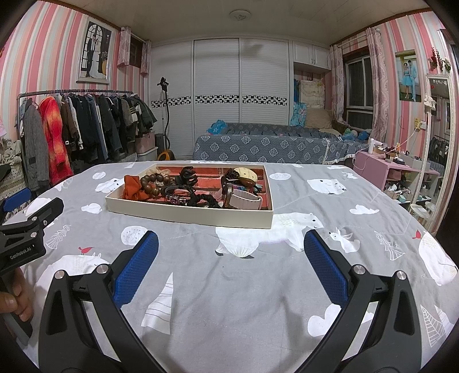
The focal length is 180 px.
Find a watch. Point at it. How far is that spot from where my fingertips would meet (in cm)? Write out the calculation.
Where the fingertips would meet: at (230, 231), depth ≈ 12.9 cm
Watch: at (241, 200), depth ≈ 30.1 cm
Ahead = object depth - fingertip depth = 30.1 - 12.9 = 17.2 cm
Right of the fingertips ≈ 1.9 cm
Down from the fingertips ≈ -0.7 cm
Total distance = √(ahead² + right² + down²) = √(17.2² + 1.9² + (-0.7)²) = 17.3 cm
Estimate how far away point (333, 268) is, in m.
0.06
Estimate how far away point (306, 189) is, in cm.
39.3
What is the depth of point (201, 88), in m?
3.15
